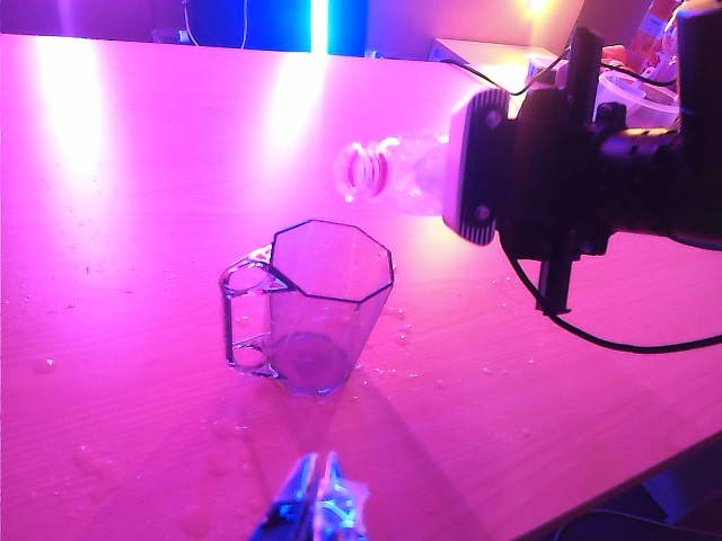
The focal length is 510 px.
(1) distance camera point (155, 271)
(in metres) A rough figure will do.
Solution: About 0.42m.
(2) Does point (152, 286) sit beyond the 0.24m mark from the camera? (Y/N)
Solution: Y
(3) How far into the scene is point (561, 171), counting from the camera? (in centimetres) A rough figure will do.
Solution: It's 28cm away.
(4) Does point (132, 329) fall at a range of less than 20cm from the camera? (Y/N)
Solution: N
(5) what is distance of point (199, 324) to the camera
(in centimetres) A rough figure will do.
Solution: 39cm or so.
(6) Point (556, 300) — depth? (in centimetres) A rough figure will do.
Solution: That's 32cm.
